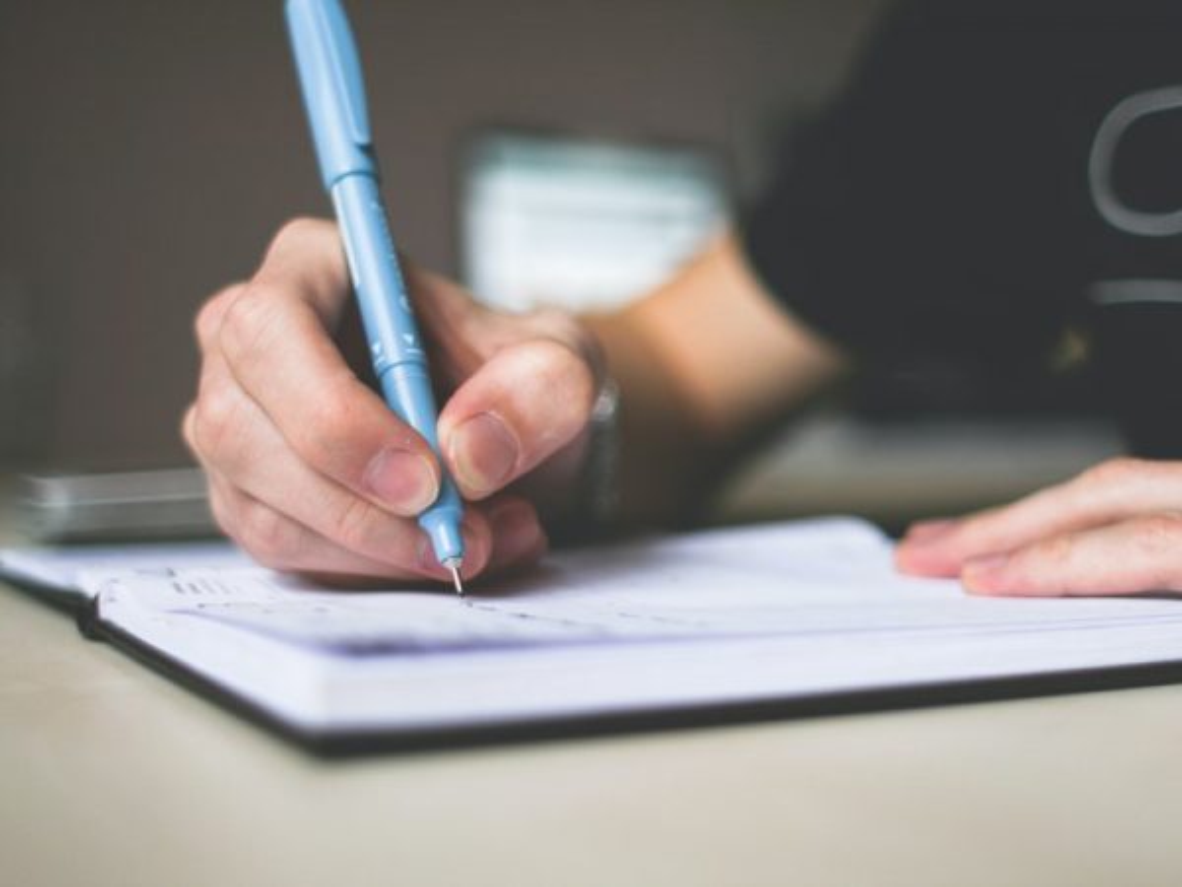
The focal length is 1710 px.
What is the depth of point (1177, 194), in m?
0.497
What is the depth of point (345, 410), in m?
0.357
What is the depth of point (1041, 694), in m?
0.324
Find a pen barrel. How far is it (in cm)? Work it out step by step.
Location: (393, 340)
Edges: (349, 178), (456, 556)
Span in the image = sqrt((456 - 349)^2 + (556 - 178)^2) = 393 px
Physical span: about 8.8 cm
Depth = focal length * physical span / span in the image = 1710 * 8.8 / 393 = 38.3 cm
